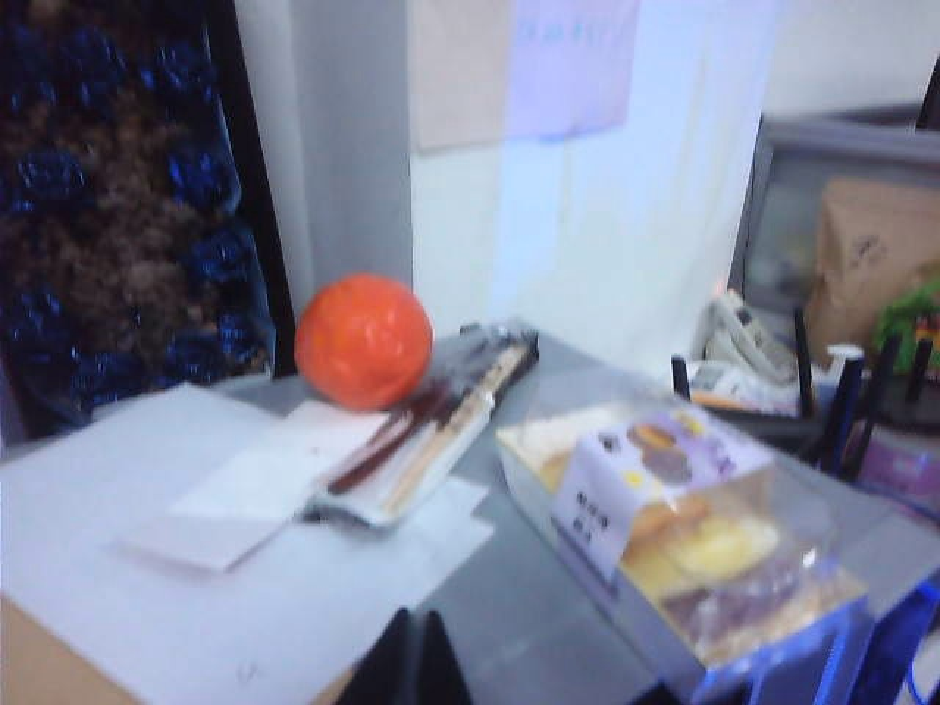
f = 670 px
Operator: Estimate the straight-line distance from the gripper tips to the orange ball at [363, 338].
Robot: 26.5 cm.
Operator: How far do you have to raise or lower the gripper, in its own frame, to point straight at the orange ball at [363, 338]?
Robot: Down 8.3 cm.
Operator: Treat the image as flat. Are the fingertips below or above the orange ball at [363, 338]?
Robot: Below.
